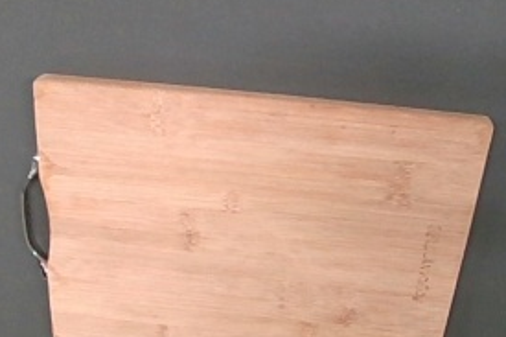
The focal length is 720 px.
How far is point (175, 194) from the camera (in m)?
0.55
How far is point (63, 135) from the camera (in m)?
0.53
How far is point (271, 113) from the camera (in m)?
0.51
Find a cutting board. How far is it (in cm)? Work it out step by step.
Position in the image: (236, 227)
Endpoints: (48, 209), (462, 251)
Size in the image = sqrt((462 - 48)**2 + (251 - 209)**2) = 416 px
Real size ~ 32.4 cm
Depth = focal length * real size / size in the image = 720 * 32.4 / 416 = 56.1 cm
